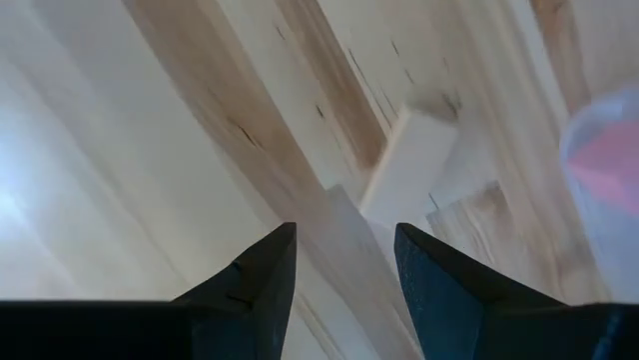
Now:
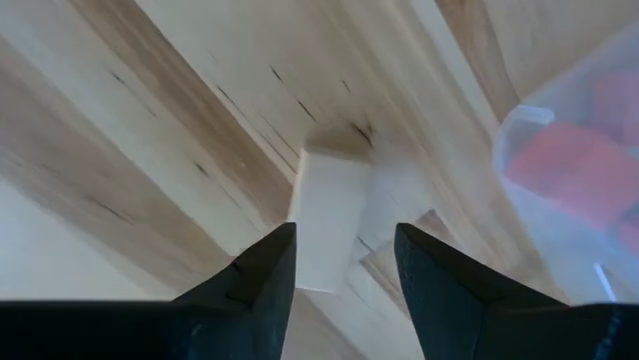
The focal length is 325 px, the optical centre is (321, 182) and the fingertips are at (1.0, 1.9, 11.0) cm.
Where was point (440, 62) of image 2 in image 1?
[526, 56]
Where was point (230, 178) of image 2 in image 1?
[338, 122]
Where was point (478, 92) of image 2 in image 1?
[555, 85]
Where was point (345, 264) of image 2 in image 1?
[415, 215]
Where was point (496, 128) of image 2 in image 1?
[566, 120]
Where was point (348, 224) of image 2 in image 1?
[426, 180]
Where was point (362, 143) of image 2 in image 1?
[450, 113]
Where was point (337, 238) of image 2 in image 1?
[415, 188]
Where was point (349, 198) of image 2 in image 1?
[432, 156]
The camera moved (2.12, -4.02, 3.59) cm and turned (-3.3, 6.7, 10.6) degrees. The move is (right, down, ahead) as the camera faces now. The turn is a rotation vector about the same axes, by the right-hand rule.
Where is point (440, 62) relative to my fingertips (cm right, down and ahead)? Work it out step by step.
In image 1: (526, 56)
Lens distortion: small
Corrected for the turn = (526, 56) rotated by (3.3, -6.7, -10.6) degrees = (454, 11)
Shift in y = 11 − 62 = -51 px
Pixels from centre = 11 − 182 = -171 px
Depth = (focal length × move down − pixels from centre × move ahead) ÷ shift = (325 × (-4.02) − (-171) × 3.59) ÷ (-51) = (-1306.5 − (-613.89)) ÷ (-51) = -692.61 ÷ (-51) = 13.6 cm
Right of the camera = (x − centre x) × depth ÷ focal length = (440 − 321) × 13.6 ÷ 325 = 5.0 cm
Down from the camera = (y − centre y) × depth ÷ focal length = (62 − 182) × 13.6 ÷ 325 = -5.0 cm
Offset = (right, down, depth) − fingertips = (5.0, -5.0, 13.6) − (1.0, 1.9, 11.0) = (4.0, -6.9, 2.6) cm
Would closing now pinch that exact spot? no
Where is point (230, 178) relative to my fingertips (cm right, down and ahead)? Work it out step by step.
In image 1: (338, 122)
Lens distortion: small
Corrected for the turn = (338, 122) rotated by (3.3, -6.7, -10.6) degrees = (287, 104)
Shift in y = 104 − 178 = -74 px
Pixels from centre = 104 − 182 = -78 px
Depth = (focal length × move down − pixels from centre × move ahead) ÷ shift = (325 × (-4.02) − (-78) × 3.59) ÷ (-74) = (-1306.5 − (-280.02)) ÷ (-74) = -1026.48 ÷ (-74) = 13.9 cm
Right of the camera = (x − centre x) × depth ÷ focal length = (230 − 321) × 13.9 ÷ 325 = -3.9 cm
Down from the camera = (y − centre y) × depth ÷ focal length = (178 − 182) × 13.9 ÷ 325 = -0.2 cm
Offset = (right, down, depth) − fingertips = (-3.9, -0.2, 13.9) − (1.0, 1.9, 11.0) = (-4.9, -2.1, 2.9) cm
Would closing now pinch that exact spot? no
